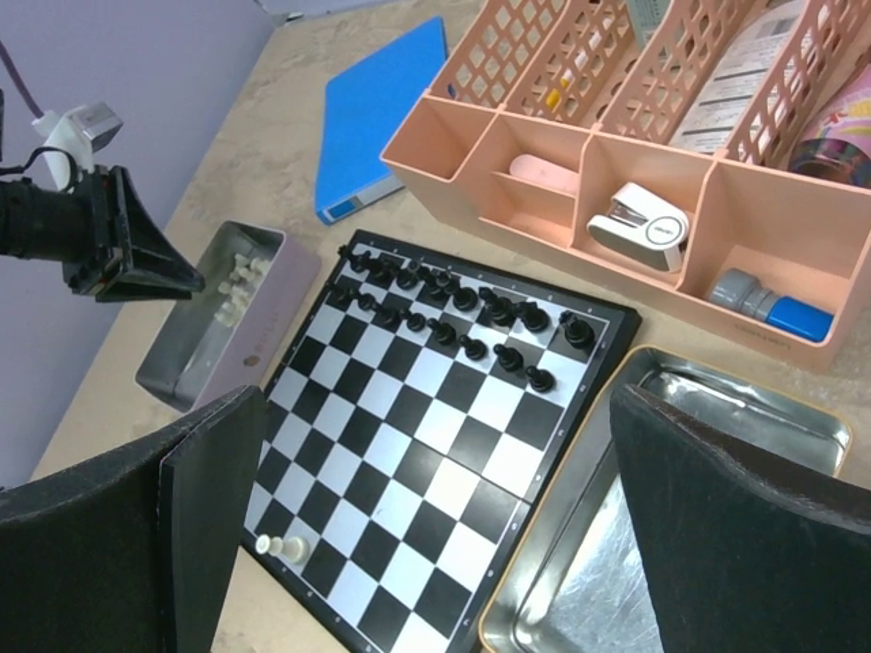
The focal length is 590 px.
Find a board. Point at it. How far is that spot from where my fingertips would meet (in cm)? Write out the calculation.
Where the fingertips would meet: pixel (436, 396), depth: about 15.0 cm
Board: pixel (417, 434), depth: about 42.5 cm
Forward = object depth - fingertip depth = 42.5 - 15.0 = 27.5 cm
Right of the fingertips: about -1.7 cm
Down from the fingertips: about 5.5 cm
Distance = sqrt(forward^2 + right^2 + down^2) = sqrt(27.5^2 + (-1.7)^2 + 5.5^2) = 28.1 cm
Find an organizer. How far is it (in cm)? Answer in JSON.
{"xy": [549, 89], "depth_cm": 44.9}
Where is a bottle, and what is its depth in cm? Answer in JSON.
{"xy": [849, 139], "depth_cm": 32.5}
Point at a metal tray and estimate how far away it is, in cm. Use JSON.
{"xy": [569, 606], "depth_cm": 34.1}
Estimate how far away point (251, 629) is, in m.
0.45
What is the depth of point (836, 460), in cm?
30.0
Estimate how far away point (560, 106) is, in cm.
46.7
